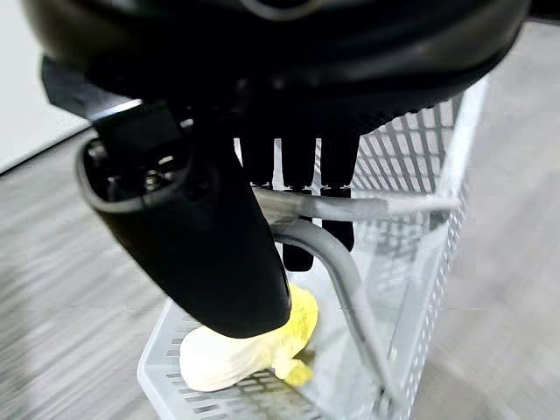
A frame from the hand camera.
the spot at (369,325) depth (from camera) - 154 millimetres
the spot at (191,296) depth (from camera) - 67 millimetres
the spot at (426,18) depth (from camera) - 42 millimetres
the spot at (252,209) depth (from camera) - 64 millimetres
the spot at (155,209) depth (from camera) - 54 millimetres
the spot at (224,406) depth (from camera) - 266 millimetres
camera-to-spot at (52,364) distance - 823 millimetres
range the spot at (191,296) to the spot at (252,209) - 27 millimetres
